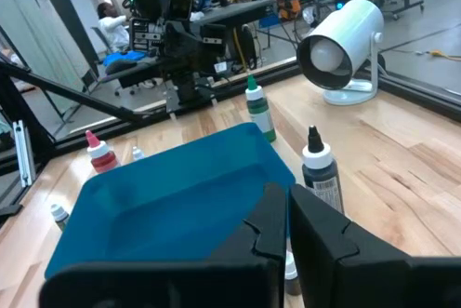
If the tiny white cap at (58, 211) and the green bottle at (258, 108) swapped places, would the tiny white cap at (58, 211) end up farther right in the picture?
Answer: yes
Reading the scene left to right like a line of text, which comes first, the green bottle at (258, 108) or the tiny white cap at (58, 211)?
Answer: the tiny white cap
